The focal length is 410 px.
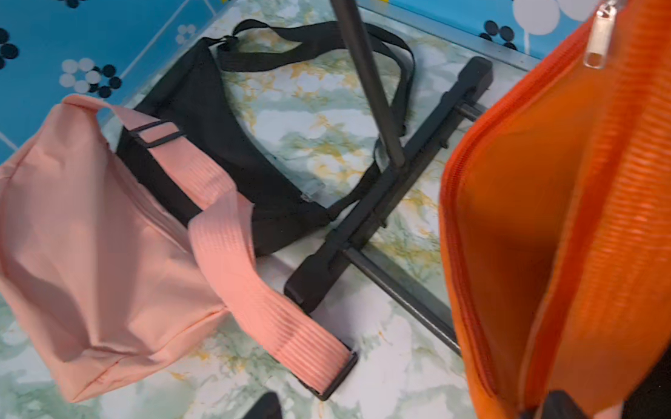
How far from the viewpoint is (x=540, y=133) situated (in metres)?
0.236

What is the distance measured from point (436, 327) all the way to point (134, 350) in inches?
9.31

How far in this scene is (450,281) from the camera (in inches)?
8.66

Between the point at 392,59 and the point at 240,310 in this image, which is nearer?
the point at 240,310

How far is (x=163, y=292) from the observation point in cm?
36.7

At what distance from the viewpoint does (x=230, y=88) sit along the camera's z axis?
1.757 ft

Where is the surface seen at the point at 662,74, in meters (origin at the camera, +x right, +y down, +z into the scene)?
(0.062, -0.024, 0.066)

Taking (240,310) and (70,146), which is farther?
(70,146)

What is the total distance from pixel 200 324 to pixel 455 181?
0.221 metres

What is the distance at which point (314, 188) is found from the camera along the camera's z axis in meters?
0.437

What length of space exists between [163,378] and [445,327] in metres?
0.249

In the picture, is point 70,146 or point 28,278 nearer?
point 28,278

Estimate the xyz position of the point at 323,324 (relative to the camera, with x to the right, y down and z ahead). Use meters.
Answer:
(-0.006, 0.094, 0.373)

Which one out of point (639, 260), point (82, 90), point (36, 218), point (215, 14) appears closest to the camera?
point (639, 260)

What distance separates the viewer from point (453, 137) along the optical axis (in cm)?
42.0

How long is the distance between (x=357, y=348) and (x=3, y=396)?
0.321 metres

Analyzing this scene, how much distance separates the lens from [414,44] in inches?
19.31

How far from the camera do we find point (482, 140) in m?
0.248

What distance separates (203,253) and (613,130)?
28.2cm

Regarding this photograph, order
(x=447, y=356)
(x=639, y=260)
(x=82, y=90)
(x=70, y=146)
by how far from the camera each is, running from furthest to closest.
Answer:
(x=82, y=90) → (x=70, y=146) → (x=447, y=356) → (x=639, y=260)

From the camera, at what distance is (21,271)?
38.1 cm

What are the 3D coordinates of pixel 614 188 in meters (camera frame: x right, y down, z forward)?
(0.060, -0.004, 0.079)

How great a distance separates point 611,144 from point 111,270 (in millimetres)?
398
